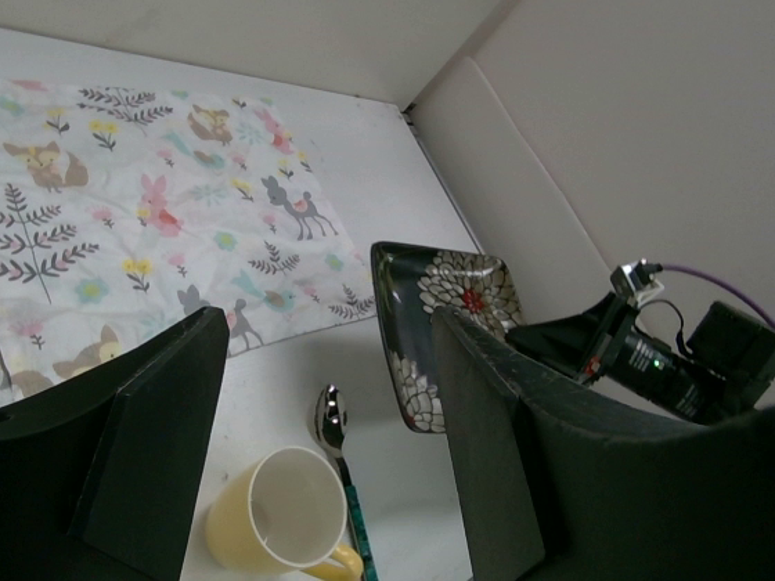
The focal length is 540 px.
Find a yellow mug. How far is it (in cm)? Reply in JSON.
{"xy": [277, 522], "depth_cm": 44.0}
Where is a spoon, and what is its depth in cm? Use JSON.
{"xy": [330, 408], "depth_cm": 52.9}
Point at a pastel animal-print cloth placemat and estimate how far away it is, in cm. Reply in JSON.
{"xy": [114, 210], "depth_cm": 52.7}
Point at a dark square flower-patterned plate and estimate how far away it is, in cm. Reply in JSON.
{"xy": [418, 280], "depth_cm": 56.9}
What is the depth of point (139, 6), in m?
0.616
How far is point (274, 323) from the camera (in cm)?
57.5
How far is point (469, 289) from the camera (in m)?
0.603
